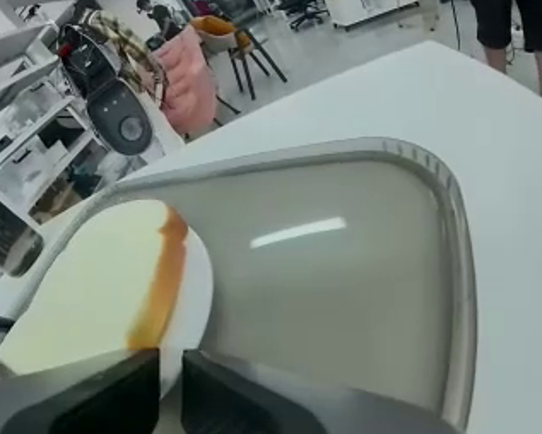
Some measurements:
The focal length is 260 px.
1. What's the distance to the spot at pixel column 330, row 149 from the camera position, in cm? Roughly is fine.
18 cm or so.
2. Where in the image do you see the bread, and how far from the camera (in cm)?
column 93, row 287, 11 cm
